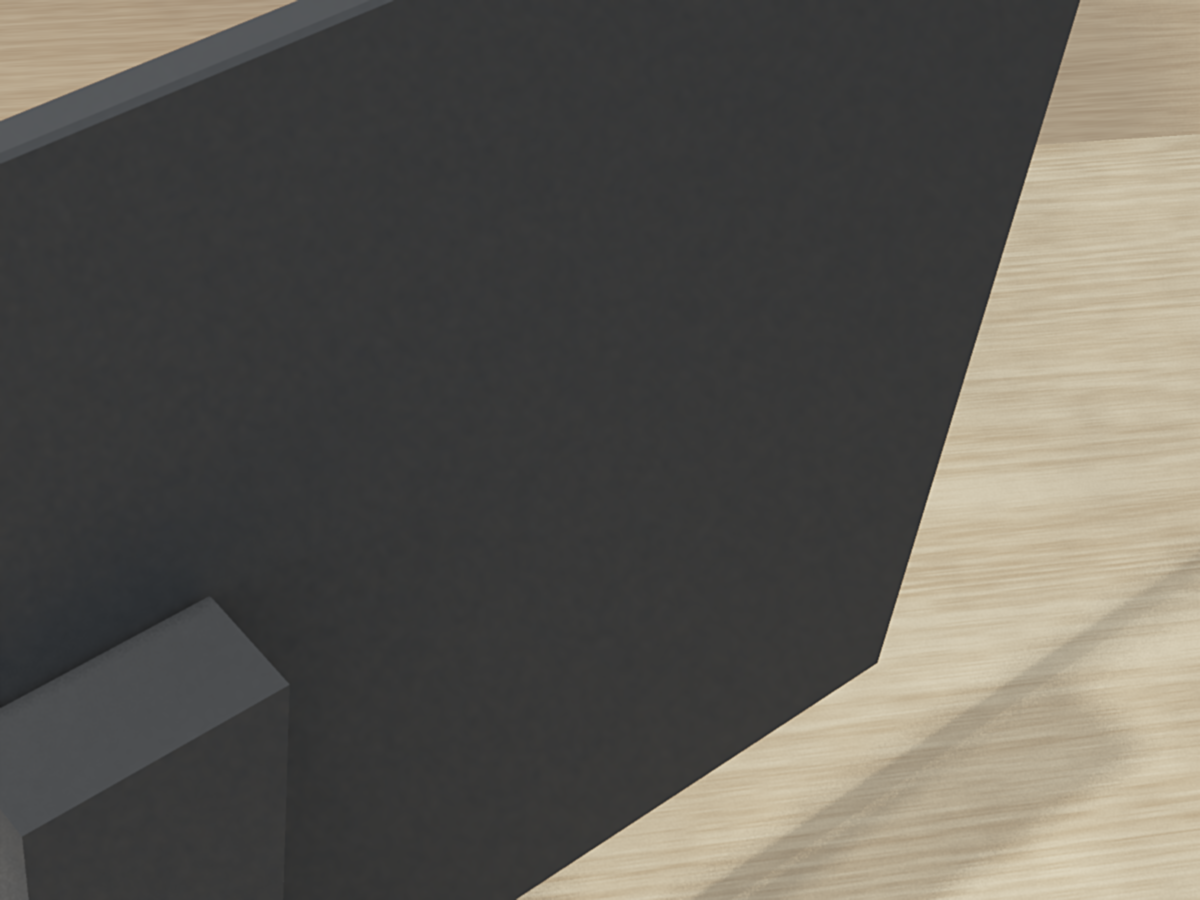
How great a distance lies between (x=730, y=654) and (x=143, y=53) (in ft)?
4.583

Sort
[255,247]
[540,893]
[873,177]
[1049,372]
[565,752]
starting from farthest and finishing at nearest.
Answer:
[1049,372] → [540,893] → [565,752] → [873,177] → [255,247]

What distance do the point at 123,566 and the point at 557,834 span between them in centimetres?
22.8

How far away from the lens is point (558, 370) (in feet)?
1.649

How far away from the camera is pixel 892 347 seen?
0.598m

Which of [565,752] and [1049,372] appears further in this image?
[1049,372]

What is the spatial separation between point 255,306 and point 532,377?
8.6 cm

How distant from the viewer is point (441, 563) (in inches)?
20.48

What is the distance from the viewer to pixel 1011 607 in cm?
85.7

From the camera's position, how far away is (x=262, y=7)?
1.997 m

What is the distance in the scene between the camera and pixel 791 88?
49.4cm

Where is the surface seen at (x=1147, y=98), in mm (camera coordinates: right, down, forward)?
(439, -282, 2040)

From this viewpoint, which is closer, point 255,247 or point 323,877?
point 255,247

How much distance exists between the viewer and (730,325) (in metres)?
0.538

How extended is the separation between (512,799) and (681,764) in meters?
0.071

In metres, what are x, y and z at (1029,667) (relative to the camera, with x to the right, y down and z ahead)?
(0.142, 0.072, 0.840)

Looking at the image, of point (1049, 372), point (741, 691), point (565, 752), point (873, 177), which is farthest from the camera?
point (1049, 372)

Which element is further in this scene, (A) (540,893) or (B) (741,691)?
(A) (540,893)

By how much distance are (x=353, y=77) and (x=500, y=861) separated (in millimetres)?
282

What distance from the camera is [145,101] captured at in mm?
375

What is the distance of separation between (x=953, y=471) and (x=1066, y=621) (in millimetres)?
73

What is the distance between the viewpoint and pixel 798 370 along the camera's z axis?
573 millimetres

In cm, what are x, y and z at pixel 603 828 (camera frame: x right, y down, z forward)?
(0.1, 9.9, 66.5)
